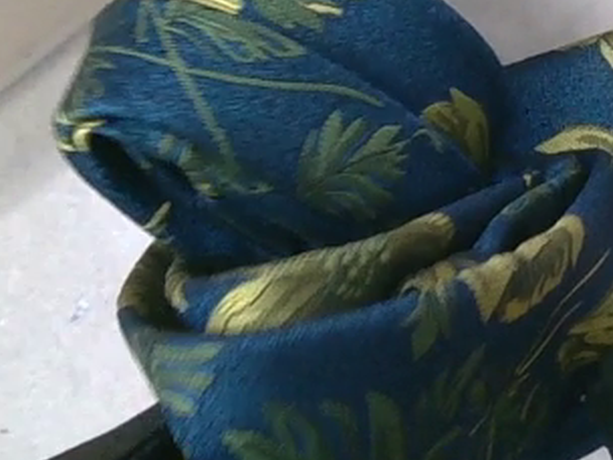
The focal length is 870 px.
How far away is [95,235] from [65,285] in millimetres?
16

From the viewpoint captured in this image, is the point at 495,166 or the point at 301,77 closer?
the point at 301,77

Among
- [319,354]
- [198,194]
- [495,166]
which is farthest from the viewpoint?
[495,166]

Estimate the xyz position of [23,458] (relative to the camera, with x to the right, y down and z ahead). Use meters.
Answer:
(-0.070, 0.058, 0.240)

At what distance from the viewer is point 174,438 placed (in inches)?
4.46

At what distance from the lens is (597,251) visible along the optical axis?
12.3 cm

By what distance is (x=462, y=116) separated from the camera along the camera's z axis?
0.439 feet

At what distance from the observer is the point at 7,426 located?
0.239 m

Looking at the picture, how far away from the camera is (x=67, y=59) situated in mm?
205

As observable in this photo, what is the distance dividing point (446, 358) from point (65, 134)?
0.056 m

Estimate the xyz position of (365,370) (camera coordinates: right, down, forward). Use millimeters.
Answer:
(7, 16, 99)

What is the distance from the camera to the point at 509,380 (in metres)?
0.113

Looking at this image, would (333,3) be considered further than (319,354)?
Yes

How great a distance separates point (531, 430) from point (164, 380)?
0.055 metres

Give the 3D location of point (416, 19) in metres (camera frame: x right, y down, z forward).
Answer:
(0.016, -0.031, 0.127)

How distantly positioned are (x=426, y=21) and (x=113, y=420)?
140 millimetres

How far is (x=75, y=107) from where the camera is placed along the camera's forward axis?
11.5cm

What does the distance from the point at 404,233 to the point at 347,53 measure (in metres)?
0.029

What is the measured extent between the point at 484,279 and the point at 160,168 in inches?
1.75

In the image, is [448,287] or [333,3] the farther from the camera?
[333,3]

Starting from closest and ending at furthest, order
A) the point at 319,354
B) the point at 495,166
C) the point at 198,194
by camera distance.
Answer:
the point at 319,354 → the point at 198,194 → the point at 495,166

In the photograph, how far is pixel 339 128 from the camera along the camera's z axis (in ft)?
0.392

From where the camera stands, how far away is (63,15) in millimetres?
189
